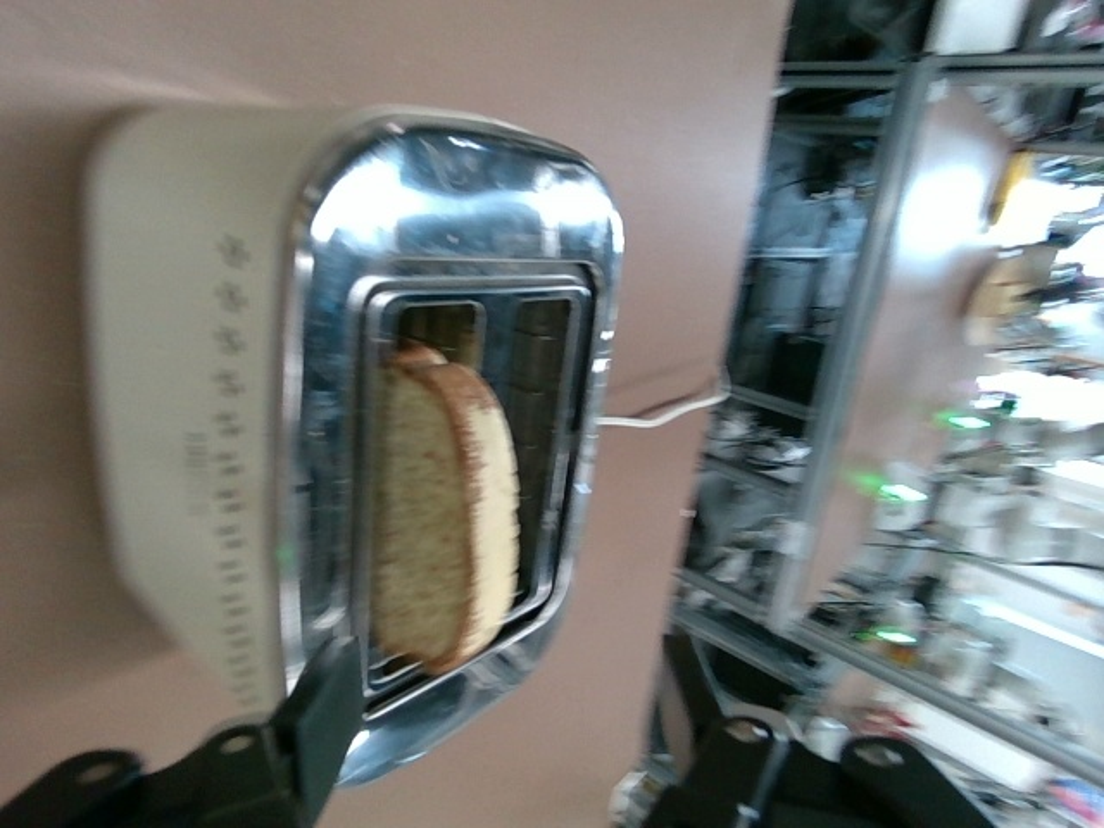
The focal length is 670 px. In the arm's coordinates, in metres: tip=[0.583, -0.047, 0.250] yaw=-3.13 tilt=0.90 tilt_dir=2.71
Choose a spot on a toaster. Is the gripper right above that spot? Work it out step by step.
Toaster: pixel (175, 397)
Going straight down, the gripper lands at: (341, 542)
Error right in the picture: about -0.012 m
Error up in the picture: about 0.031 m
Picture right, in the arm's axes = (cos(yaw), sin(yaw)) = (cos(-3.13), sin(-3.13)) = (-1.000, -0.012)
Picture up, in the arm's axes = (-sin(yaw), cos(yaw)) = (0.012, -1.000)
Move = error right * picture right + error up * picture up = -0.012 * (-1.000, -0.012) + 0.031 * (0.012, -1.000) = (0.012, -0.031) m
Goal = tip + move = (0.583, -0.047) + (0.012, -0.031) = (0.595, -0.078) m
Distance to move = sqrt(0.012^2 + (-0.031)^2) = 0.033 m
Lined up (within 0.02 m)? 0.033 >= 0.02, so no
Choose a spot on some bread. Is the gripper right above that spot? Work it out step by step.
Bread: pixel (447, 509)
Going straight down, the gripper lands at: (341, 542)
Error right in the picture: about 0.018 m
Error up in the picture: about 0.017 m
Picture right, in the arm's axes = (cos(yaw), sin(yaw)) = (cos(-3.13), sin(-3.13)) = (-1.000, -0.012)
Picture up, in the arm's axes = (-sin(yaw), cos(yaw)) = (0.012, -1.000)
Move = error right * picture right + error up * picture up = 0.018 * (-1.000, -0.012) + 0.017 * (0.012, -1.000) = (-0.018, -0.017) m
Goal = tip + move = (0.583, -0.047) + (-0.018, -0.017) = (0.565, -0.064) m
Distance to move = sqrt((-0.018)^2 + (-0.017)^2) = 0.025 m
Lined up (within 0.02 m)? 0.025 >= 0.02, so no
